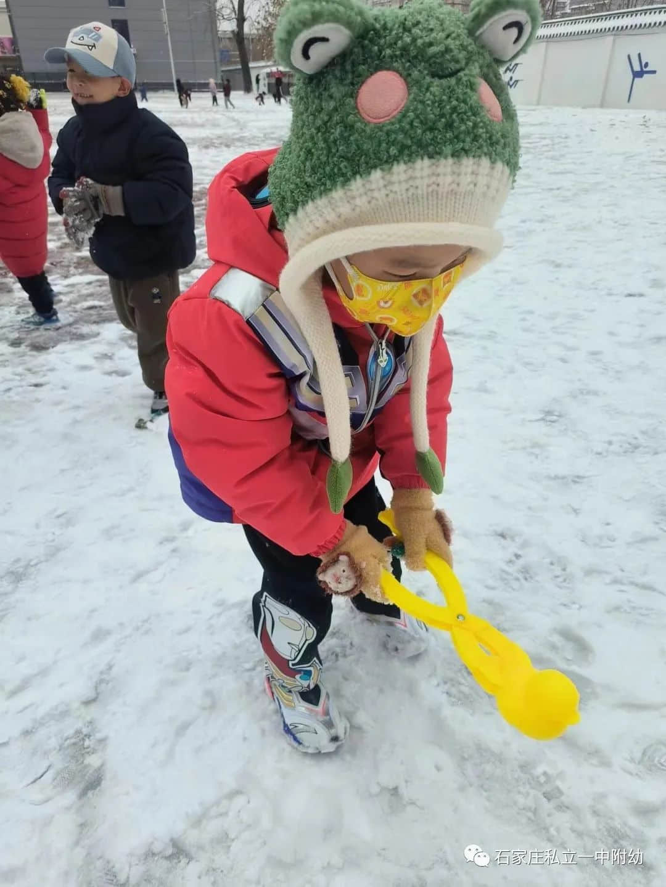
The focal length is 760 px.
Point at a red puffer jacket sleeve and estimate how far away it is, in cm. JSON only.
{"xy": [244, 428], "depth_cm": 93.2}
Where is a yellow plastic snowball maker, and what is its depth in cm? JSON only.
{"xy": [491, 654], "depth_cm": 91.6}
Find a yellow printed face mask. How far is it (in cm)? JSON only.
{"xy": [396, 299], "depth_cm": 88.4}
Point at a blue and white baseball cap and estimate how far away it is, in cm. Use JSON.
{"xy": [97, 52], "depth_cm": 161.7}
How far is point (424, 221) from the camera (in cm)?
79.1
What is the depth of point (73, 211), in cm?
172.0
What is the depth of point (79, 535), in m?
1.617
